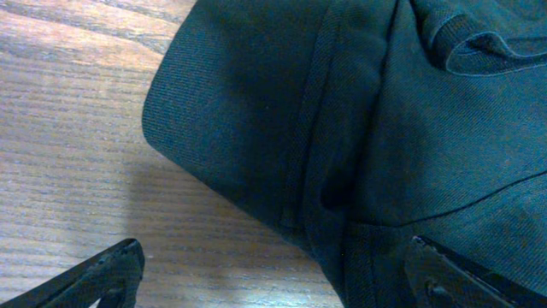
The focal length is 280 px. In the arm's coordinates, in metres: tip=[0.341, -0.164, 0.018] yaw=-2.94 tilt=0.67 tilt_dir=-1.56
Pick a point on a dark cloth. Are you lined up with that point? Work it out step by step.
Dark cloth: pixel (348, 110)
Going straight down, the gripper lands at: (264, 243)
Error right in the image: about 0.031 m
Error up in the image: about 0.056 m
Image right, in the arm's axes = (cos(yaw), sin(yaw)) = (cos(-2.94), sin(-2.94)) = (-0.980, -0.200)
Image up, in the arm's axes = (-sin(yaw), cos(yaw)) = (0.200, -0.980)
Move = error right * image right + error up * image up = 0.031 * (-0.980, -0.200) + 0.056 * (0.200, -0.980) = (-0.019, -0.061) m
New position = tip + move = (0.341, -0.164) + (-0.019, -0.061) = (0.322, -0.225) m
Length of the move = sqrt((-0.019)^2 + (-0.061)^2) = 0.064 m
Lined up (within 0.02 m)? 0.064 >= 0.02, so no
